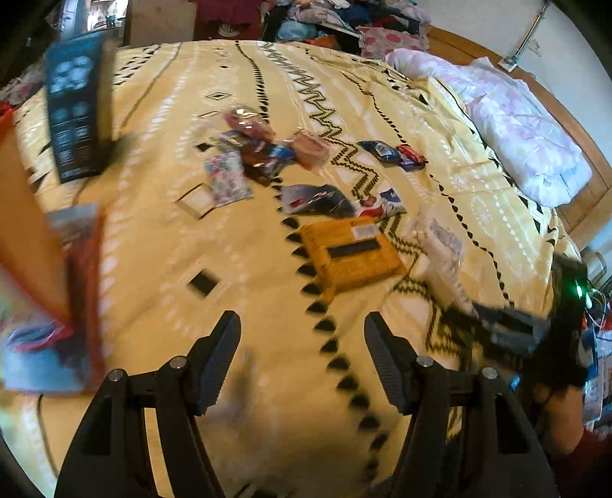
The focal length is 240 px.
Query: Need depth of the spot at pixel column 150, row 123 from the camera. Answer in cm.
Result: 25.5 cm
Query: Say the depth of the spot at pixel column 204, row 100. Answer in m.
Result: 0.325 m
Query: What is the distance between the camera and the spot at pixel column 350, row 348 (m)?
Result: 0.176 m
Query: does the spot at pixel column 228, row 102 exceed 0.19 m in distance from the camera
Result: yes
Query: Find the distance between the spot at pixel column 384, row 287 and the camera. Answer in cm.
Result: 21.8 cm
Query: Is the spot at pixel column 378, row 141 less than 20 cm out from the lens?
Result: no
